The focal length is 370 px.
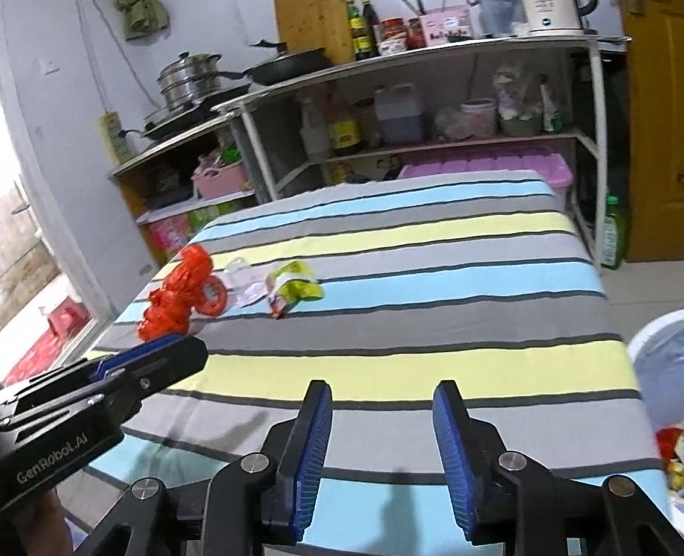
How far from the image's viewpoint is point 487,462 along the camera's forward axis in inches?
2.84

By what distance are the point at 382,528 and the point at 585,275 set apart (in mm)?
257

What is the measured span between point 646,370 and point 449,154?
1085 millimetres

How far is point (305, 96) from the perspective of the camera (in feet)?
4.083

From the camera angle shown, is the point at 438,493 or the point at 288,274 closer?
the point at 438,493

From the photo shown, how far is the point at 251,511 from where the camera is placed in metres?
0.060

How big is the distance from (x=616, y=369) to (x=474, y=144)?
1.156 meters

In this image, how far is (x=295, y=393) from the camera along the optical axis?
0.264 metres

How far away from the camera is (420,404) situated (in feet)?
0.729

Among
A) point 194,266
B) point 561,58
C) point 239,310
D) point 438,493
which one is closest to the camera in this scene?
point 438,493

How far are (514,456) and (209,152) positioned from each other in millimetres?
1466

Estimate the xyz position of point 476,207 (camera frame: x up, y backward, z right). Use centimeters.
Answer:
(8.7, -42.3, 16.2)

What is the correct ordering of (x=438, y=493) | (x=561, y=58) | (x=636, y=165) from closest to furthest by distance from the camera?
1. (x=438, y=493)
2. (x=636, y=165)
3. (x=561, y=58)

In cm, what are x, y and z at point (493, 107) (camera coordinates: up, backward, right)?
(58.0, -107.1, 48.9)

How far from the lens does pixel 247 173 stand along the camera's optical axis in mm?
1140

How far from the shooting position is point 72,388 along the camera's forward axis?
0.155 m

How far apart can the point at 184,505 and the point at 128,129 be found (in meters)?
1.749

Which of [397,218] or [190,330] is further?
[397,218]

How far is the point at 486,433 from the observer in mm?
83

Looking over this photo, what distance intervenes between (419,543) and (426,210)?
383 mm

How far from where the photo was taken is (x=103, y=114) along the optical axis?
1.200 meters

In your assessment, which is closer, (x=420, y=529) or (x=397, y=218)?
(x=420, y=529)

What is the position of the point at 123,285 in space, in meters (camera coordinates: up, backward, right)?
(-0.019, -1.420, -0.960)
